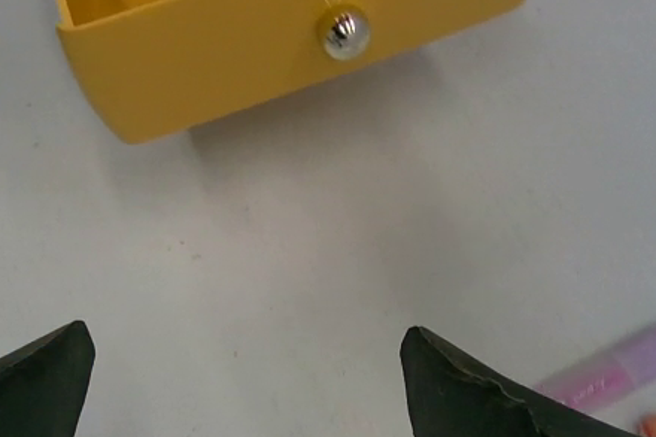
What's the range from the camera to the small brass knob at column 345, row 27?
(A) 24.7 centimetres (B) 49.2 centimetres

A

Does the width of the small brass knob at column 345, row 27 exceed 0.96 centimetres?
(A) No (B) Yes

B

